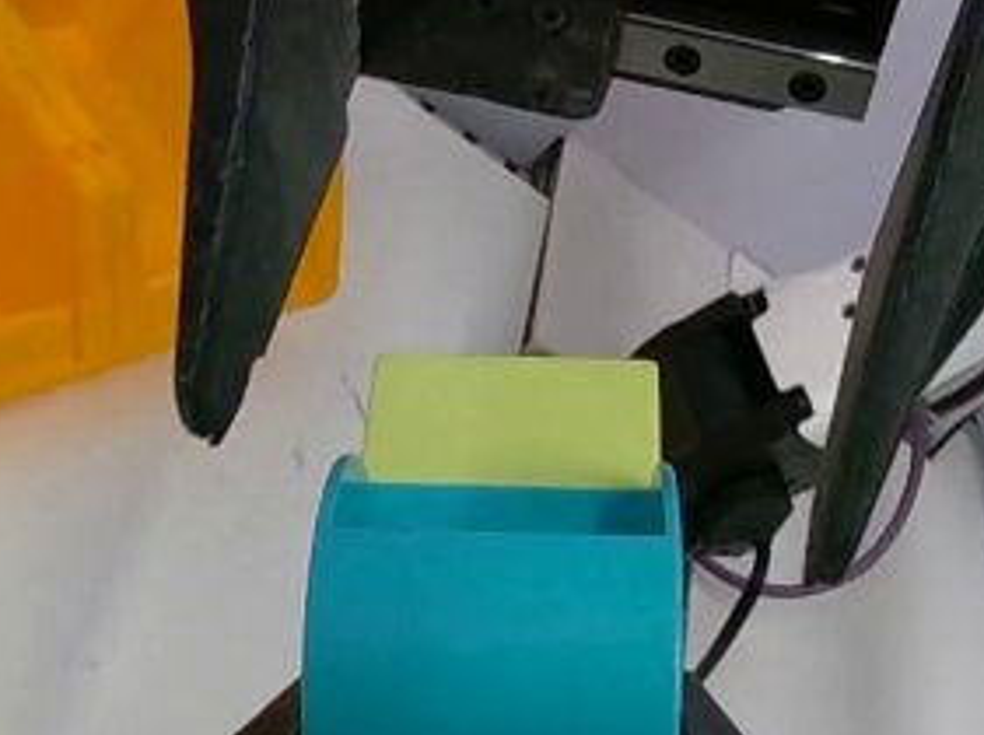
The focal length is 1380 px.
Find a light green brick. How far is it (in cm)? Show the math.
Pixel: (513, 421)
Edges: (365, 421), (660, 421)
Apparent size = 660 - 365 = 295 px
True size ≈ 3.1 cm
Distance = focal length · true size / apparent size = 1380 · 3.1 / 295 = 14.5 cm
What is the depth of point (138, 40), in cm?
57.5
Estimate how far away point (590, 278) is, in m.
0.757
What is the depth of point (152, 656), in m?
0.477
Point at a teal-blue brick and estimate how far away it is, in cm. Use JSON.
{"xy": [492, 691], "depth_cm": 11.5}
